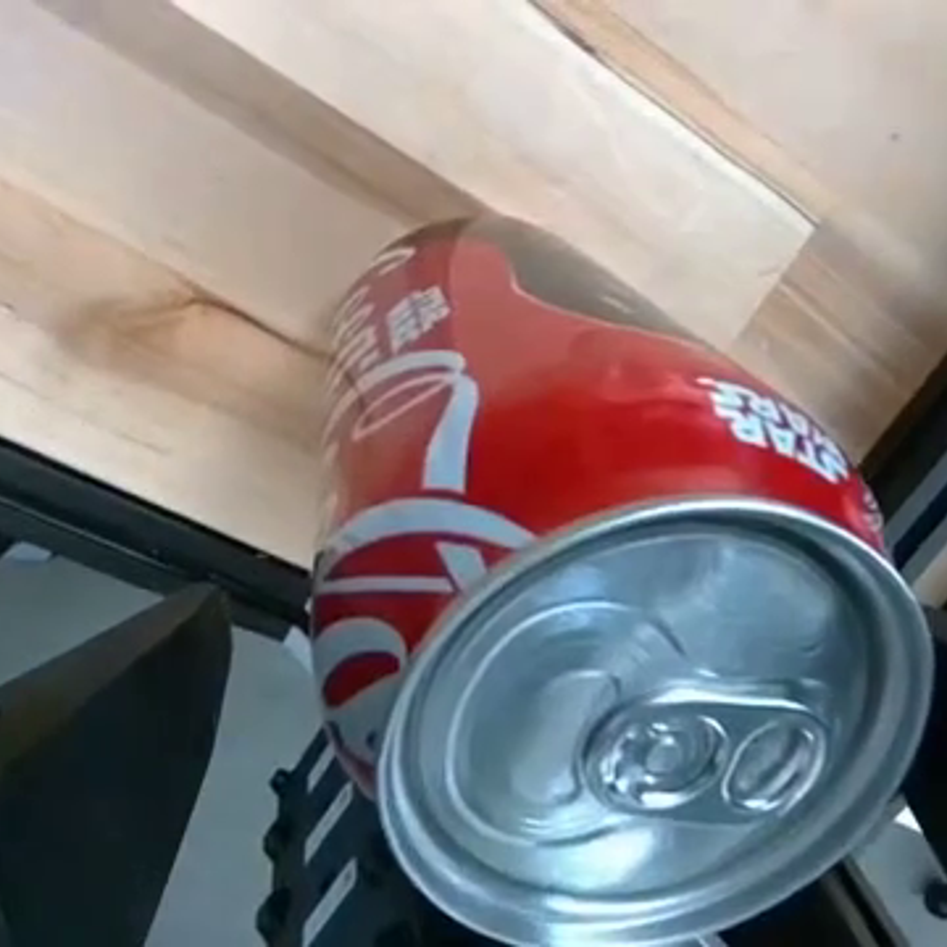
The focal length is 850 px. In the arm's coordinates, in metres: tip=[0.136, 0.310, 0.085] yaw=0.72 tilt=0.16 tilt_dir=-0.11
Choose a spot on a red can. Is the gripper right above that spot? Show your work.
Red can: at (595, 632)
Spot straight below the gripper: (561, 618)
Error right in the picture ~ -0.003 m
Error up in the picture ~ 0.019 m
Picture right, in the arm's axes = (cos(yaw), sin(yaw)) = (cos(0.72), sin(0.72)) = (0.752, 0.659)
Picture up, in the arm's axes = (-sin(yaw), cos(yaw)) = (-0.659, 0.752)
Move = error right * picture right + error up * picture up = -0.003 * (0.752, 0.659) + 0.019 * (-0.659, 0.752) = (-0.015, 0.012) m
New position = tip + move = (0.136, 0.310) + (-0.015, 0.012) = (0.121, 0.322) m
Length of the move = sqrt((-0.015)**2 + 0.012**2) = 0.019 m
Lined up (within 0.02 m)? 0.019 < 0.02, so yes
